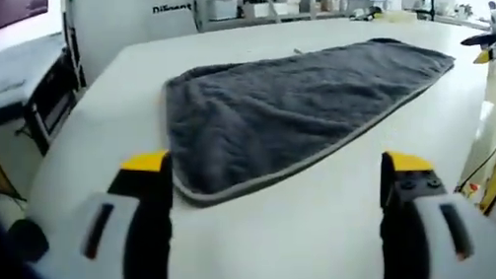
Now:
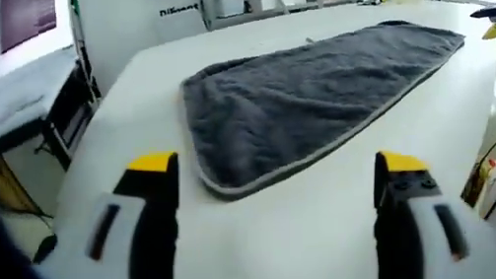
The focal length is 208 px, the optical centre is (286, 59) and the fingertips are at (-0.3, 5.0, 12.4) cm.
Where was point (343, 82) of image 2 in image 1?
[328, 97]
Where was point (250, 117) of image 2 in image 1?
[229, 125]
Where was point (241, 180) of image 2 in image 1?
[212, 188]
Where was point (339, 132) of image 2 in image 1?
[318, 148]
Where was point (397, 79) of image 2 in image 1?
[383, 98]
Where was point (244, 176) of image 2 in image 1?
[216, 184]
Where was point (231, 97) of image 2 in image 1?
[212, 102]
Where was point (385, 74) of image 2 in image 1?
[371, 92]
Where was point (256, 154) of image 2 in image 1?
[231, 163]
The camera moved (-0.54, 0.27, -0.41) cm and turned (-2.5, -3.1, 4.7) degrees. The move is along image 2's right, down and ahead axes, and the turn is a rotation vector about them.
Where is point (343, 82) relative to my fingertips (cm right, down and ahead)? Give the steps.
In image 1: (328, 97)
Lens distortion: small
Without the rotation = (328, 97) rotated by (2.5, 3.1, -4.7) degrees = (342, 84)
Parallax in y = 84 - 82 = 2 px, too small to triangulate
Depth by eye ~ 31.1 cm
Right of the camera ~ 8.9 cm
Down from the camera ~ 3.6 cm
From the fingertips = (right, down, depth) - fingertips = (8.9, 3.6, 31.1) - (-0.3, 5.0, 12.4) = (9.2, -1.4, 18.7) cm
If I closed now, would that point be between the fingertips? no
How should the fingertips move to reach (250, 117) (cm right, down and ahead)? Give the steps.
In image 1: (229, 125)
Lens distortion: small
Without the rotation = (229, 125) rotated by (2.5, 3.1, -4.7) degrees = (247, 118)
Parallax in x = 247 - 250 = -3 px, too small to triangulate
Depth by eye ~ 24.9 cm
Right of the camera ~ -4.4 cm
Down from the camera ~ 7.3 cm
From the fingertips = (right, down, depth) - fingertips = (-4.4, 7.3, 24.9) - (-0.3, 5.0, 12.4) = (-4.1, 2.3, 12.5) cm
If I closed now, would that point be between the fingertips? no
